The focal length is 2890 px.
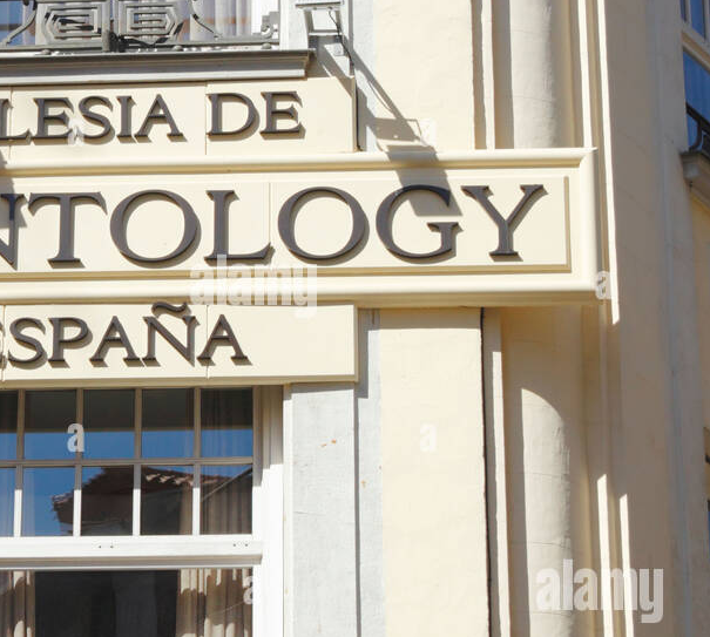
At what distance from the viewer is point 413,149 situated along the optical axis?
1528cm

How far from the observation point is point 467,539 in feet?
47.2

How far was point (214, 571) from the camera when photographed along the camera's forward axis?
1472 centimetres

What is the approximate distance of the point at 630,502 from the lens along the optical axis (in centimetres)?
1494

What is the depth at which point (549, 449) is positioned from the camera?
14813 mm

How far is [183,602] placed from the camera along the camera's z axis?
14670 mm

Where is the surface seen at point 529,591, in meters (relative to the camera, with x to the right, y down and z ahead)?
(0.87, 1.36, 14.43)

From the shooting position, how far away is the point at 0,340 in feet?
49.1

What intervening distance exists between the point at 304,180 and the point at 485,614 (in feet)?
8.44

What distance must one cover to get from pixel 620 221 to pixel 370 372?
1.77 meters

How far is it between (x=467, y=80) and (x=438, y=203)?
0.77 metres

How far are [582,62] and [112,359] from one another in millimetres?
3146

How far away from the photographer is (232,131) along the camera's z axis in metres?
15.4

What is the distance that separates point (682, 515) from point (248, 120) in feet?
10.3

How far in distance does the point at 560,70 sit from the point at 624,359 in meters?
1.68

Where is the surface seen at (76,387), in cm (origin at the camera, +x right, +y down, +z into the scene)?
(-145, 36, 1500)

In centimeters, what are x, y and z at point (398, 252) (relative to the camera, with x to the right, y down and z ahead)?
(23, -34, 1505)

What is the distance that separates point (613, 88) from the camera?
16.0 meters
